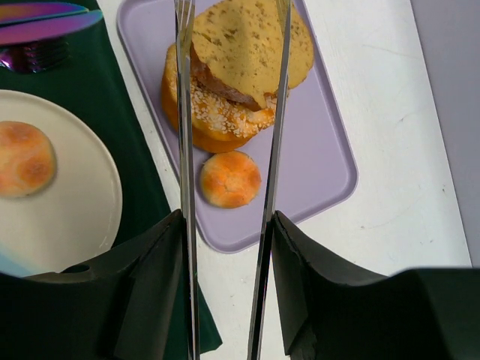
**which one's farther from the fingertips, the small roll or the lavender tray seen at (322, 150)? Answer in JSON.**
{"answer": "lavender tray"}

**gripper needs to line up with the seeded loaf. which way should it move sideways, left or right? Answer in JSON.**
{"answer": "left"}

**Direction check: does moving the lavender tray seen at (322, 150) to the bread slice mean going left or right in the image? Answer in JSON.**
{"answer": "left"}

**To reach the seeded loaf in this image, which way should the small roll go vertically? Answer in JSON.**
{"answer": "up"}

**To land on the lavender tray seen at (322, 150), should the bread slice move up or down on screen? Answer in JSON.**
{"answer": "down"}

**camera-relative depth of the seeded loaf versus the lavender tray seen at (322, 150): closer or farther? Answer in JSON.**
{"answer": "closer"}

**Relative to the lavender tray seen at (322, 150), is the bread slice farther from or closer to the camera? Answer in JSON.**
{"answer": "closer"}

